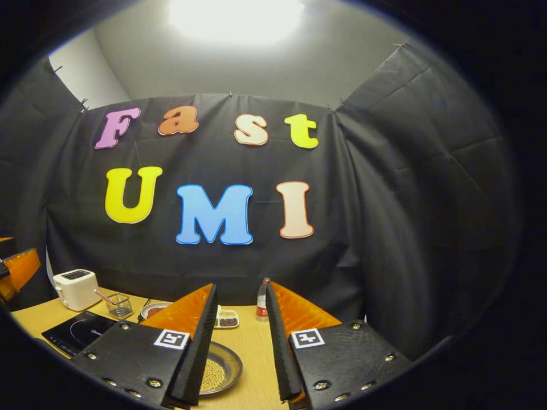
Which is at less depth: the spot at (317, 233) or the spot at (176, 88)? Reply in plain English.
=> Comparing the spot at (317, 233) with the spot at (176, 88), the nearer to the camera is the spot at (317, 233).
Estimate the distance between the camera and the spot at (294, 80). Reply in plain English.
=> As far as I can tell, the spot at (294, 80) is 186.1 cm from the camera.
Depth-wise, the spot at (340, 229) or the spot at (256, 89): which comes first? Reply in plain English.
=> Between the spot at (340, 229) and the spot at (256, 89), the one more in the foreground is the spot at (340, 229).
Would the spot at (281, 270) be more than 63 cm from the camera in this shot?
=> Yes.
